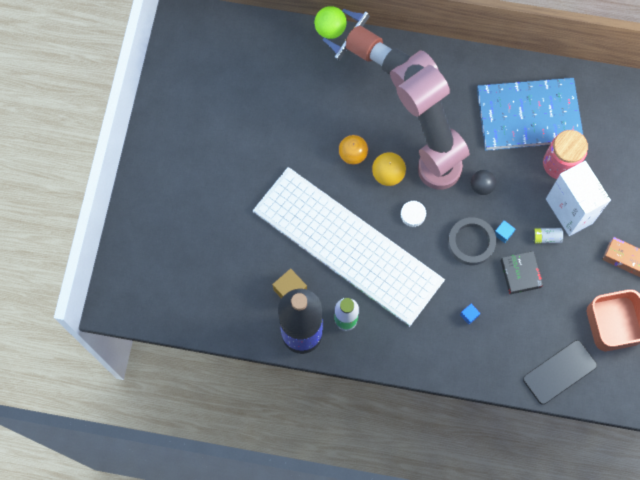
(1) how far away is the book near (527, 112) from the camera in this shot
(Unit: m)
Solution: Around 2.63 metres.
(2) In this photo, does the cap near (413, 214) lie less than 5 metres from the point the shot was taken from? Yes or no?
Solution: Yes
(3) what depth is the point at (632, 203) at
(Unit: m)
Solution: I'd estimate 2.59 metres.
